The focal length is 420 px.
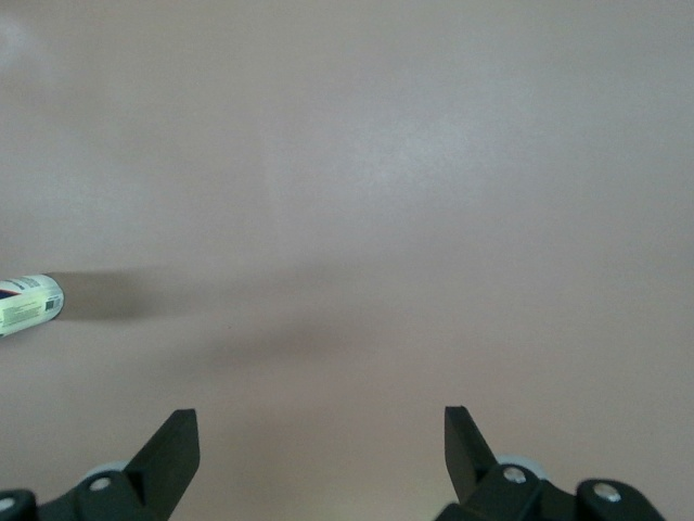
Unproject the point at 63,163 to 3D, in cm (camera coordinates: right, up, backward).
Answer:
(-42.1, 14.5, -61.1)

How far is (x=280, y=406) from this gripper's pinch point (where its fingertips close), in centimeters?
53.6

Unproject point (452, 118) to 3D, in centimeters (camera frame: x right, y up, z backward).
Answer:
(14.6, 20.3, -59.3)

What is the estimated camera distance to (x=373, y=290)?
2.073 feet

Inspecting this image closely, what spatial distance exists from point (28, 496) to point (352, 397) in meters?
0.59

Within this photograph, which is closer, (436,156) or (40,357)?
(436,156)

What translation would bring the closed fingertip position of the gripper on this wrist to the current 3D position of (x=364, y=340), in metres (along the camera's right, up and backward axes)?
(0.034, -0.060, -0.480)

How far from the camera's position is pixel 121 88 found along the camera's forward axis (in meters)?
0.59

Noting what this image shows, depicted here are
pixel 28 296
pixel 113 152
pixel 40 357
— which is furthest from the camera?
pixel 40 357

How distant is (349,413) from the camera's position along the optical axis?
66.3 cm

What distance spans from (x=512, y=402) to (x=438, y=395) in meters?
0.12

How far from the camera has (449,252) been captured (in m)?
0.62

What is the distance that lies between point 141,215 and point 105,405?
31.3 cm

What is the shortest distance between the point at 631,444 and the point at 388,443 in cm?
38.7

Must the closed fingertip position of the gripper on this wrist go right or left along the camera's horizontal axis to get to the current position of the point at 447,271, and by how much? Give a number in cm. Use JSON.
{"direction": "right", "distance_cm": 15.6}

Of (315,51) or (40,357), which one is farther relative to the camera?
(40,357)

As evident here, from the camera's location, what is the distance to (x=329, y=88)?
59.0cm

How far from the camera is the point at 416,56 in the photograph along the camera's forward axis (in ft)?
1.91

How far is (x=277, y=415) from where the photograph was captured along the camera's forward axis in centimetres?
66.5

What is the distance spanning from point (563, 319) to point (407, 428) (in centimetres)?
29.4

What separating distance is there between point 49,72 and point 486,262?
68.6 centimetres

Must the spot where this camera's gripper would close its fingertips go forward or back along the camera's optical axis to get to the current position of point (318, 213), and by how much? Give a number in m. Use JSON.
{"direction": "forward", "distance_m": 0.452}

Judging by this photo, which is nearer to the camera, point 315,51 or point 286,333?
point 315,51

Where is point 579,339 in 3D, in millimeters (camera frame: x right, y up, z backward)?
(352, -118, -638)

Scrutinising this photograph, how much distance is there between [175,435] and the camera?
0.14m

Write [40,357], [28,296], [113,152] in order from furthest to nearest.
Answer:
[40,357], [113,152], [28,296]

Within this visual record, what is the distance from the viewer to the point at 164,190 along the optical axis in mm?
615
